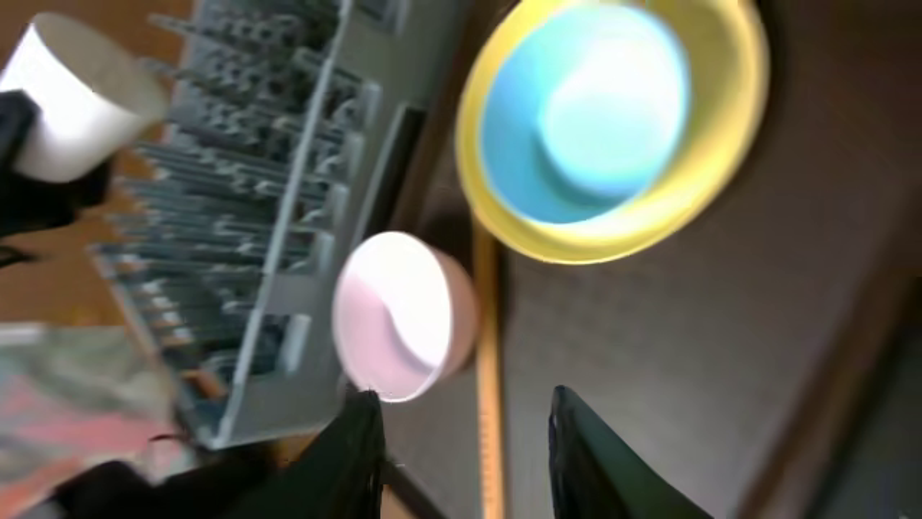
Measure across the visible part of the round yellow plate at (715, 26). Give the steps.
Actual size ≈ 18.4 cm
Edge pixels: (457, 131), (755, 131)
Size in the image = 755 − 457 = 298 px
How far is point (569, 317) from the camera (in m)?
0.295
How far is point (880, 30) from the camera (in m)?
0.209
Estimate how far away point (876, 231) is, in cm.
20.5
